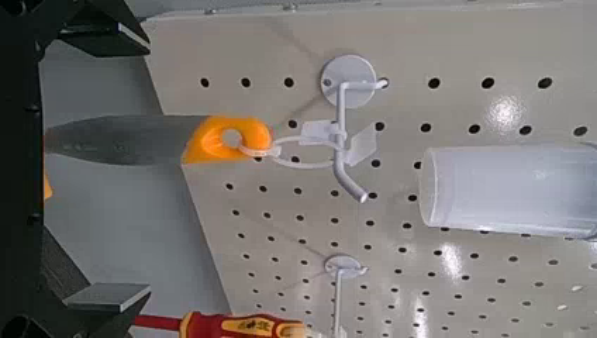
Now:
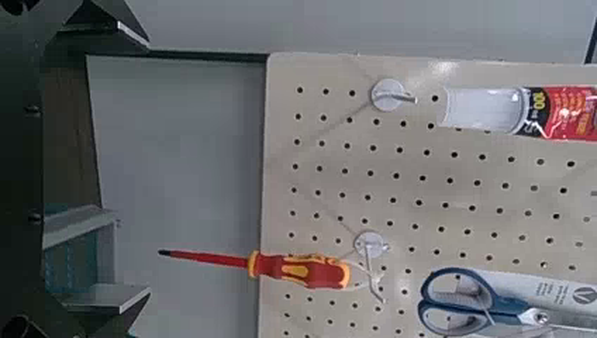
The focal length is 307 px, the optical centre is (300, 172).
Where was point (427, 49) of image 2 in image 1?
out of view
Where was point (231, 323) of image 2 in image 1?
[214, 309]
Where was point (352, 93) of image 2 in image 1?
[289, 83]
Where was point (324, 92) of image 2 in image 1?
[243, 83]
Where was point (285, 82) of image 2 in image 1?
[181, 70]
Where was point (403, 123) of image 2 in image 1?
[379, 125]
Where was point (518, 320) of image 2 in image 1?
out of view
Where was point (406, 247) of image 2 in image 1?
[391, 269]
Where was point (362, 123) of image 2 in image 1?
hidden
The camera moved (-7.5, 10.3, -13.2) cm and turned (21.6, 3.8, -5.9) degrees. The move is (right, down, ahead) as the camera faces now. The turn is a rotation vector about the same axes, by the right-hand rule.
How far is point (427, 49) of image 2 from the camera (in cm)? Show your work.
Same point in image 1: out of view, so can't triangulate
Depth ≈ 33.9 cm
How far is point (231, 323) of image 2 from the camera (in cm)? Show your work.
Same point in image 1: (214, 309)
Lens distortion: small
With the camera's turn undone = (214, 309) rotated by (-21.6, -3.8, 5.9) degrees = (136, 477)
Parallax in y = 477 - 323 = 154 px
Pixels from centre = 477 - 172 = 305 px
Depth = (focal length · move down - pixels from centre · move ahead) / parallax = (307 · 10.3 - 305 · (-13.2)) / 154 = (3162.1 - (-4026)) / 154 = 7188.1 / 154 = 46.7 cm
